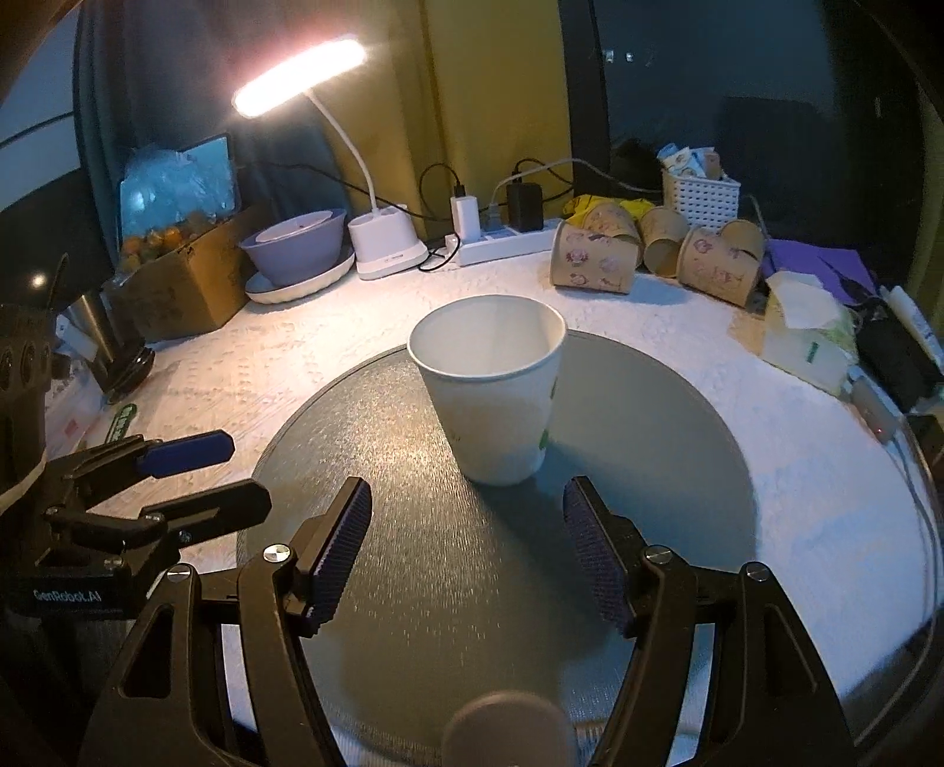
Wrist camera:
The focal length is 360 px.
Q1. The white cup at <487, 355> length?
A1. 9.5 centimeters

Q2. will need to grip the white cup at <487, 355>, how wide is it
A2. 5.6 centimeters

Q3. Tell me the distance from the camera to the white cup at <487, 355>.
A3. 19.3 centimeters

